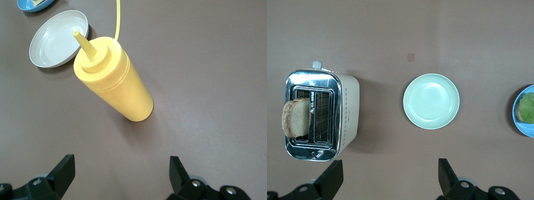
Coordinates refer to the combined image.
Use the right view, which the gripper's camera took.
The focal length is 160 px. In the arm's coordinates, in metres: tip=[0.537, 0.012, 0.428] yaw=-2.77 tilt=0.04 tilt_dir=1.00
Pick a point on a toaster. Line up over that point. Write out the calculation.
Toaster: at (346, 112)
Where the gripper would land: (403, 106)
Error right in the picture ≈ -0.158 m
Error up in the picture ≈ -0.001 m
Picture right, in the arm's axes = (cos(yaw), sin(yaw)) = (cos(-2.77), sin(-2.77)) = (-0.932, -0.363)
Picture up, in the arm's axes = (-sin(yaw), cos(yaw)) = (0.363, -0.932)
Move = error right × picture right + error up × picture up = -0.158 × (-0.932, -0.363) + (-0.001) × (0.363, -0.932) = (0.147, 0.058) m
Target = tip + move = (0.537, 0.012) + (0.147, 0.058) = (0.684, 0.070) m
Distance to move = √(0.147² + 0.058²) = 0.158 m
Lined up before moving (within 0.02 m)? 0.158 ≥ 0.02, so no
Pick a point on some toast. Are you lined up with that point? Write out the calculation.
Toast: at (295, 118)
Where the gripper would land: (403, 106)
Error right in the picture ≈ -0.264 m
Error up in the picture ≈ -0.002 m
Picture right, in the arm's axes = (cos(yaw), sin(yaw)) = (cos(-2.77), sin(-2.77)) = (-0.932, -0.363)
Picture up, in the arm's axes = (-sin(yaw), cos(yaw)) = (0.363, -0.932)
Move = error right × picture right + error up × picture up = -0.264 × (-0.932, -0.363) + (-0.002) × (0.363, -0.932) = (0.245, 0.098) m
Target = tip + move = (0.537, 0.012) + (0.245, 0.098) = (0.782, 0.110) m
Distance to move = √(0.245² + 0.098²) = 0.264 m
Lined up (within 0.02 m)? 0.264 ≥ 0.02, so no
